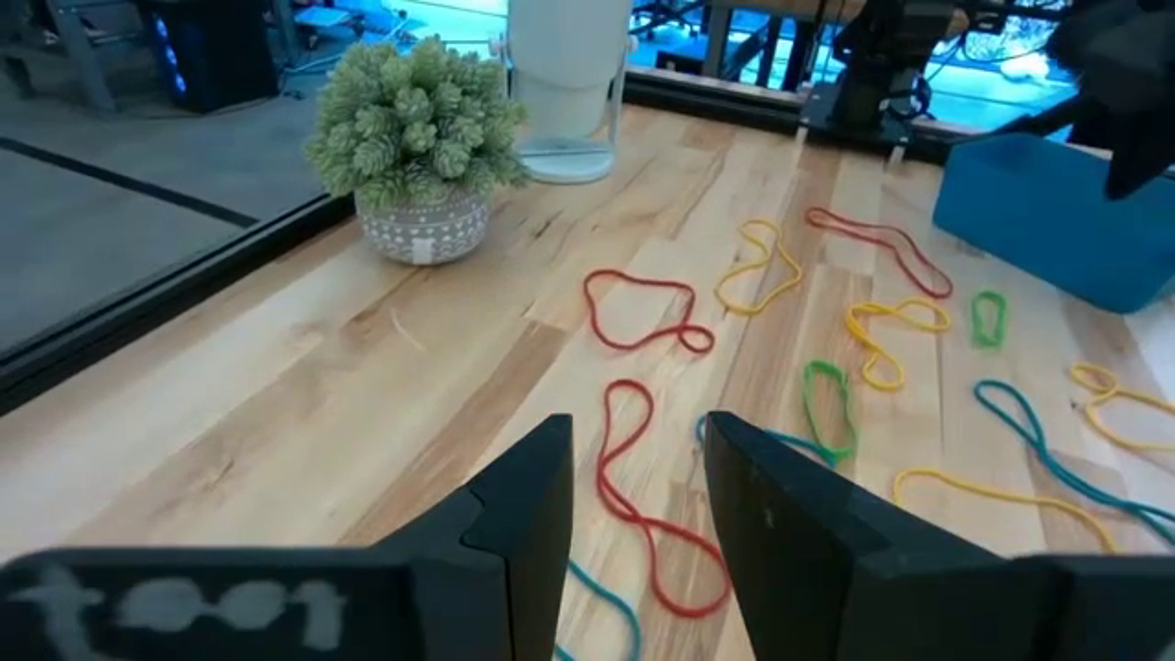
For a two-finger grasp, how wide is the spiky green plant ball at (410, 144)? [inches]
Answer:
It's about 3.6in across.
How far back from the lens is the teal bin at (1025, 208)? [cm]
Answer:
The camera is 47.2cm from the teal bin at (1025, 208).
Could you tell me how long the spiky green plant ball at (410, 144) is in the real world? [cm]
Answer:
I'd put the spiky green plant ball at (410, 144) at 13.4cm.
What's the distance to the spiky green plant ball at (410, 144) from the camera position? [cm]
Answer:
Roughly 35.6cm.
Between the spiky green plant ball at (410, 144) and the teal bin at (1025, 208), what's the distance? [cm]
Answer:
Around 47.1cm.
